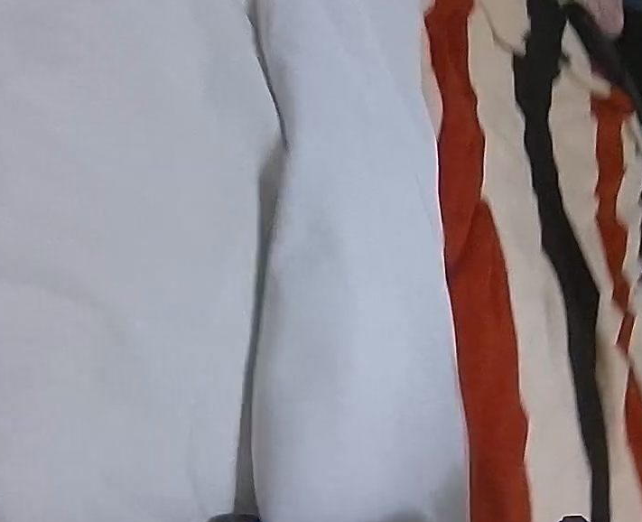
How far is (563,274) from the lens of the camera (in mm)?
491

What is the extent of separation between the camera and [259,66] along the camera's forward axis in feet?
0.78

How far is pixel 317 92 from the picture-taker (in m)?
0.24

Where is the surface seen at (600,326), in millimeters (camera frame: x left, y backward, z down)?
(-226, -516, 49)

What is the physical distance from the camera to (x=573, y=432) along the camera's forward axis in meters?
0.39

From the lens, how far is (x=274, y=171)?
0.22 meters

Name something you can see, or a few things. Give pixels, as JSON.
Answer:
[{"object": "white garment", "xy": [3, 101]}]

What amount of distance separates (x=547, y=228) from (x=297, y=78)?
316 millimetres

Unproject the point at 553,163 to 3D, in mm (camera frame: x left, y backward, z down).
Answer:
(-202, -573, -90)

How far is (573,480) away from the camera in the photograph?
0.37 m

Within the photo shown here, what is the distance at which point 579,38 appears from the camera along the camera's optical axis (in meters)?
0.78

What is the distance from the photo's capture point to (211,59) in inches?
8.52
